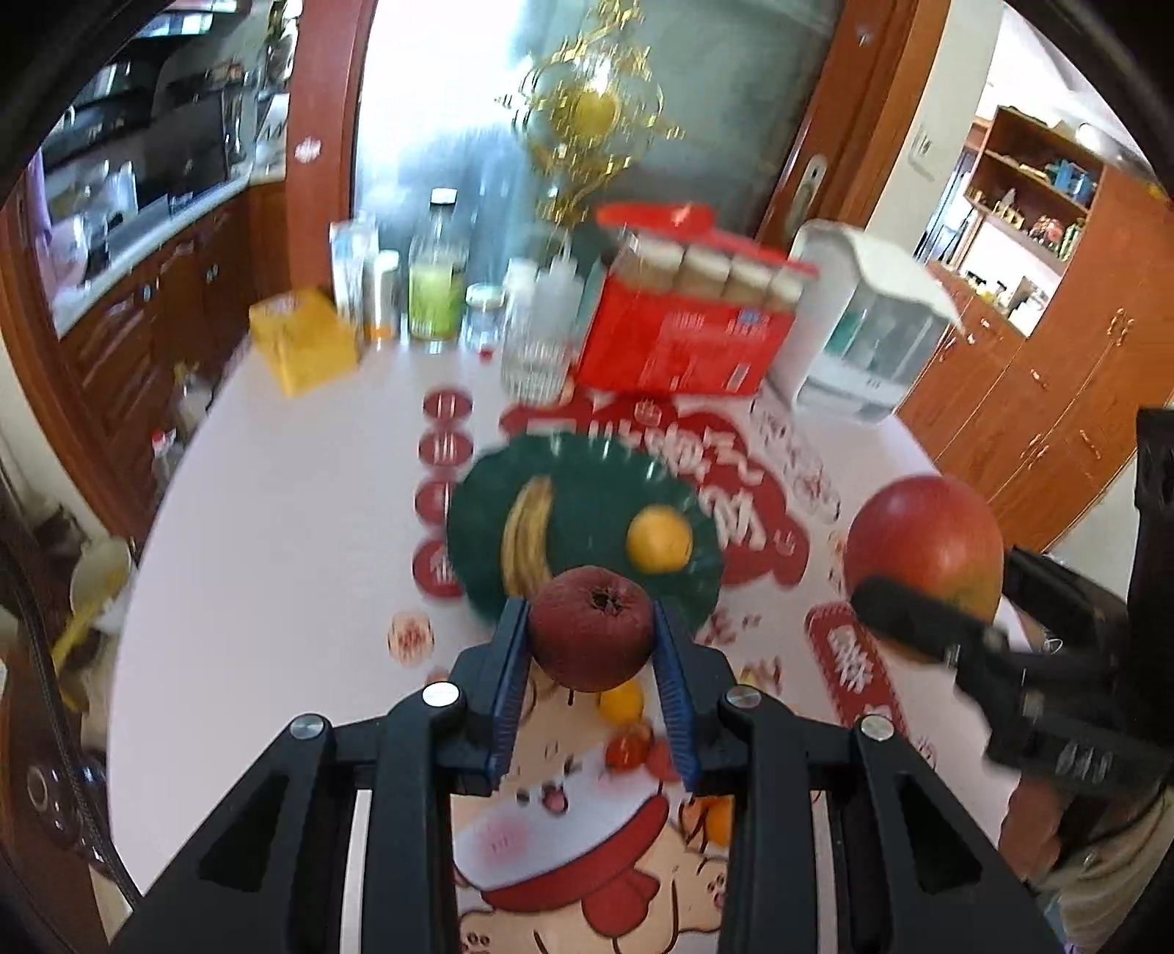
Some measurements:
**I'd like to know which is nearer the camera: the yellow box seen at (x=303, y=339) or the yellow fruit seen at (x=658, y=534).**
The yellow fruit

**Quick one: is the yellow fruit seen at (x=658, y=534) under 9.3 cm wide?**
Yes

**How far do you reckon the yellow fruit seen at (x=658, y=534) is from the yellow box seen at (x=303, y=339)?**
446 mm

